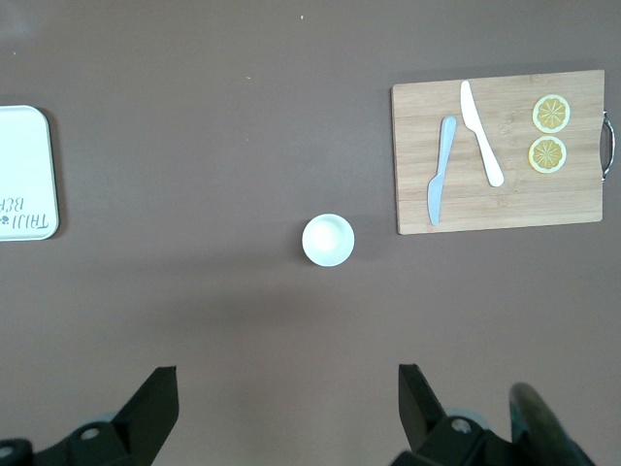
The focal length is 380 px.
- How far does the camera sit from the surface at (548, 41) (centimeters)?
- 59.4 centimeters from the camera.
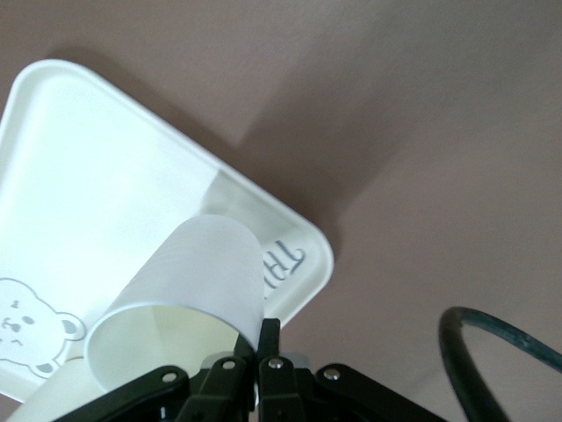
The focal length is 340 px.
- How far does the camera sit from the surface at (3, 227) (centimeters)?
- 24.3 centimeters from the camera.
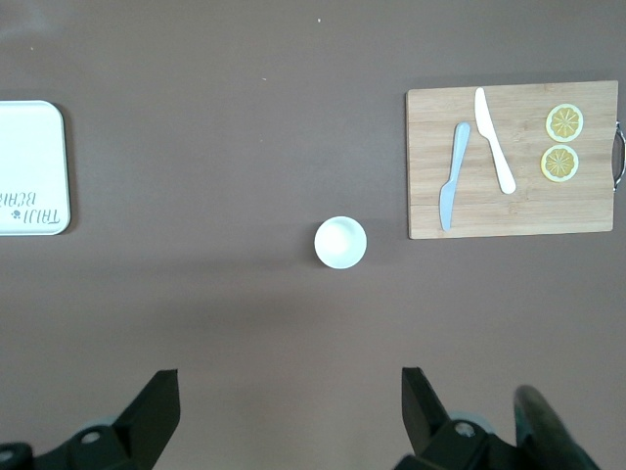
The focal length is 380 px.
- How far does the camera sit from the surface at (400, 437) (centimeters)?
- 66.7 centimeters from the camera.
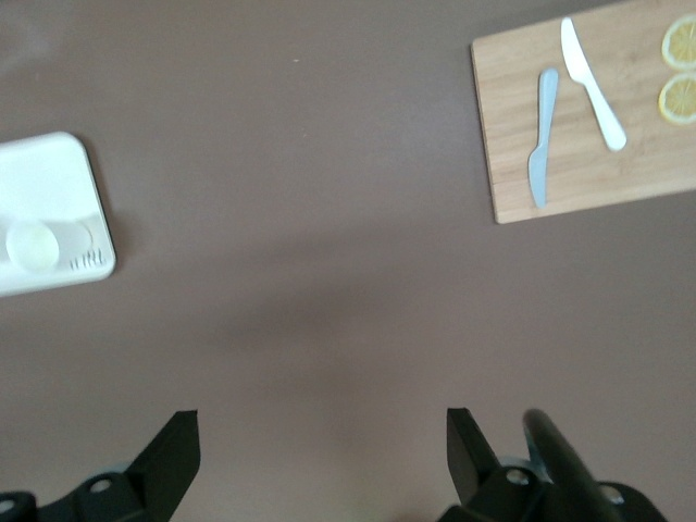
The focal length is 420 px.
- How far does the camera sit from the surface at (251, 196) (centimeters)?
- 61.3 centimeters from the camera.
